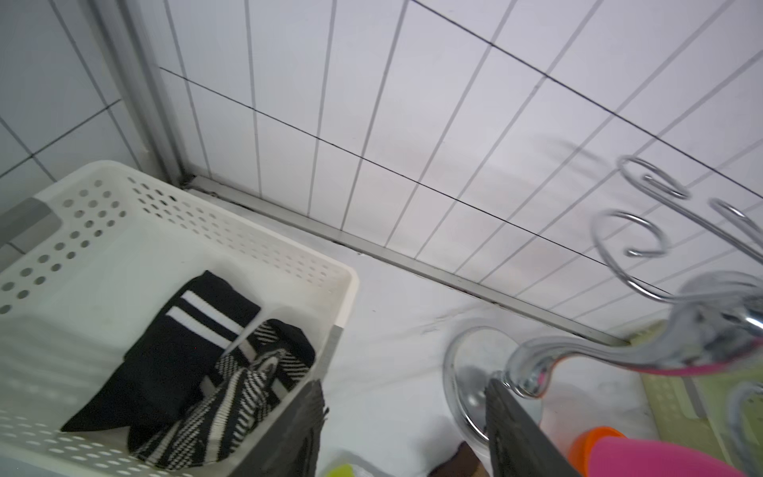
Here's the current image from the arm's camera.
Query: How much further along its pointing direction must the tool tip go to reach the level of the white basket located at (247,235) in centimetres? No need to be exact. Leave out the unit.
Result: 22
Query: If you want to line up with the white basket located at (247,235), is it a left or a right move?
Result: left
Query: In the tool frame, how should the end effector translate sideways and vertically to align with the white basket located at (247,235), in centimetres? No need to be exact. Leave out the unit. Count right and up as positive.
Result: -17, -5
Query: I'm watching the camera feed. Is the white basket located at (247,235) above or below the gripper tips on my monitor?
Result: above
